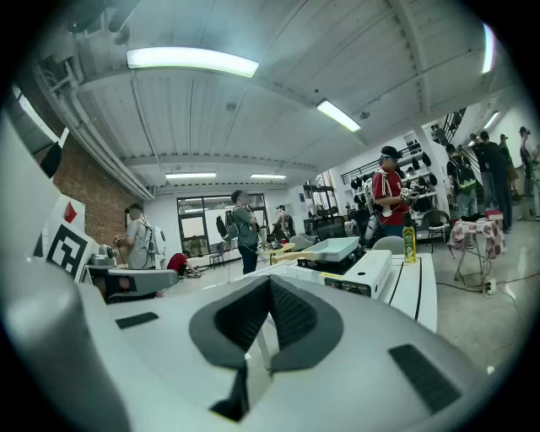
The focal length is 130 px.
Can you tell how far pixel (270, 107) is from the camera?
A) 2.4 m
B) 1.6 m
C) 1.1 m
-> B) 1.6 m
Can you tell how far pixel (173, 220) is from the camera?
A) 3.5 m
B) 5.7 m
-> A) 3.5 m
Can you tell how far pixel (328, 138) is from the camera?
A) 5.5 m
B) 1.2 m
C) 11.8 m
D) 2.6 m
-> D) 2.6 m
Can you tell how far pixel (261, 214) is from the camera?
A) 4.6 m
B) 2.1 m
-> A) 4.6 m
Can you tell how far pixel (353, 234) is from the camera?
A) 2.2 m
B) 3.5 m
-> A) 2.2 m
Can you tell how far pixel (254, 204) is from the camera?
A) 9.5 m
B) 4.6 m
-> B) 4.6 m
